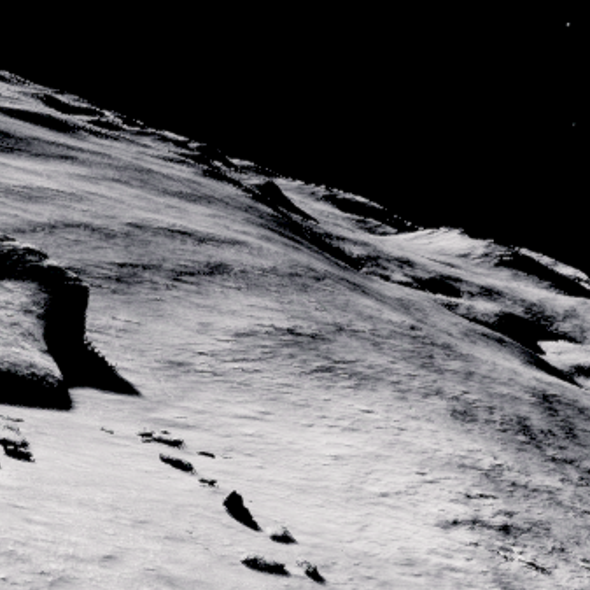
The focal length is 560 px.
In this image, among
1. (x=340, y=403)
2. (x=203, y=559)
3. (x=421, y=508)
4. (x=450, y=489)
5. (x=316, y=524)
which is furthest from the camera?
(x=340, y=403)

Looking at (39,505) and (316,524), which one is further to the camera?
(316,524)

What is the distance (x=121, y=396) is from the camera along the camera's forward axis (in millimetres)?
28925

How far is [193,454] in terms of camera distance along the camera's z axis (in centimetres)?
2178

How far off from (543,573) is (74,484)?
17.2m

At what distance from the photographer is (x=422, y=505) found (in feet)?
78.8

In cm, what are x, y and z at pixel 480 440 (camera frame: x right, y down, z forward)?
(1412, 1127, 4169)

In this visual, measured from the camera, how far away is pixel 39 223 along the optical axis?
225ft

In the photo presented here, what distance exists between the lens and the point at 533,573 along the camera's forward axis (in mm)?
19649

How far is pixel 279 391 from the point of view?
130 ft

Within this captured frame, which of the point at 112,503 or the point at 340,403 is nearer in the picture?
the point at 112,503

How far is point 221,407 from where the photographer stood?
32031mm

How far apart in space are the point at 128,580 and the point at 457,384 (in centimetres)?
5215

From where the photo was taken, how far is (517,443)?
45047mm

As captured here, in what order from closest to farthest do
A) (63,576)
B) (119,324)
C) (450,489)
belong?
(63,576)
(450,489)
(119,324)

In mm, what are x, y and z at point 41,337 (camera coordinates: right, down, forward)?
(-13454, 2423, 29727)

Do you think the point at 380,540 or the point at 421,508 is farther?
the point at 421,508

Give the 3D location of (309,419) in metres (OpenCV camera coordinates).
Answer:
(0.89, 7.87, 34.04)

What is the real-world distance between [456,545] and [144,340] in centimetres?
3030

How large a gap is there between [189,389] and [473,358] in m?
48.4

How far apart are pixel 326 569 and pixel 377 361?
4332 cm

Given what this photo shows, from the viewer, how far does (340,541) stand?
51.7 feet

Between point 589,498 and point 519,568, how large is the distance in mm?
21932
